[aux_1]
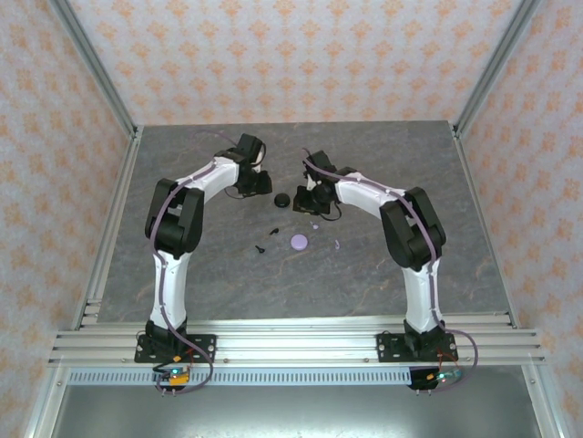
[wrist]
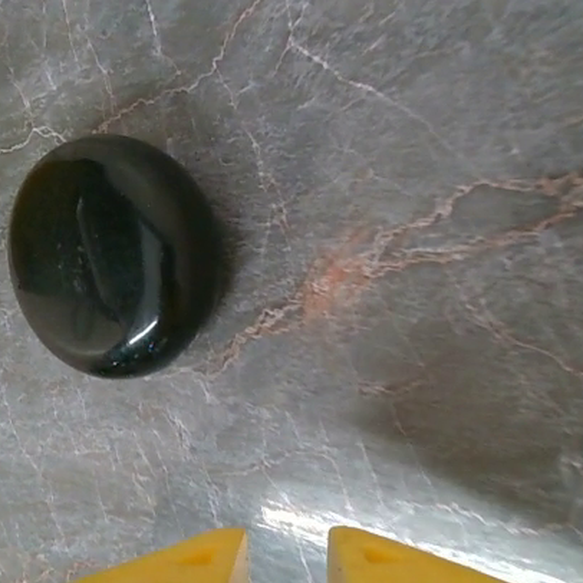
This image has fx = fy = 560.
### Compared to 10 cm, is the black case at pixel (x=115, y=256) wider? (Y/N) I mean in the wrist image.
N

